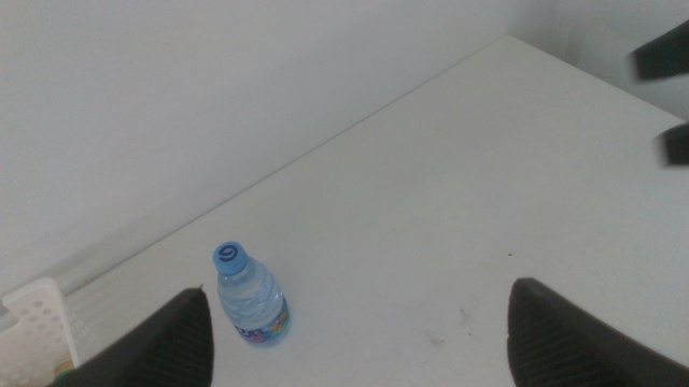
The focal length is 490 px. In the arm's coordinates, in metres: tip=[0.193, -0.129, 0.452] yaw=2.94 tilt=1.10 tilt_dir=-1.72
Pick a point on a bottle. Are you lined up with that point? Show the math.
Bottle: at (250, 310)
Spot straight below the gripper: below the picture
Gap right in the picture ≈ -0.151 m
Gap up in the picture ≈ 0.197 m
Picture right, in the arm's axes = (cos(yaw), sin(yaw)) = (cos(2.94), sin(2.94)) = (-0.980, 0.200)
Picture up, in the arm's axes = (-sin(yaw), cos(yaw)) = (-0.200, -0.980)
Move = gap right · picture right + gap up · picture up = -0.151 · (-0.980, 0.200) + 0.197 · (-0.200, -0.980) = (0.109, -0.223) m
Goal = tip + move = (0.193, -0.129) + (0.109, -0.223) = (0.302, -0.352) m
Distance to move = √(0.109² + (-0.223)²) = 0.248 m
Lined up (within 0.02 m)? 0.248 ≥ 0.02, so no
